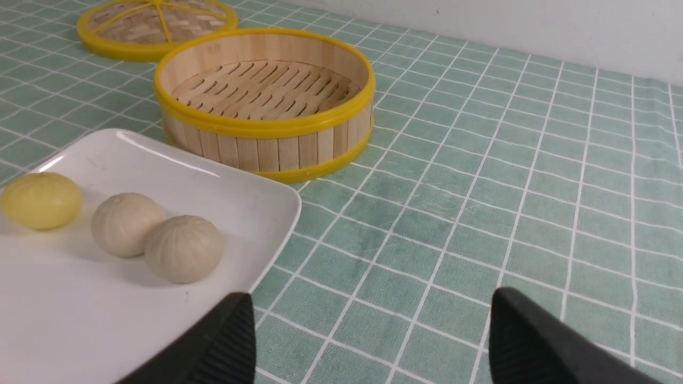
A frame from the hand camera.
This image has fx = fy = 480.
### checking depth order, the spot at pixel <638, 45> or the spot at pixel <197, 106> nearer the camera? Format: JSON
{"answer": "spot at pixel <197, 106>"}

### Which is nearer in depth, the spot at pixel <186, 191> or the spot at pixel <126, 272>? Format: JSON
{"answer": "spot at pixel <126, 272>"}

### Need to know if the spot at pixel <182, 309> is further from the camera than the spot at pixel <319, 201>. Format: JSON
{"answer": false}

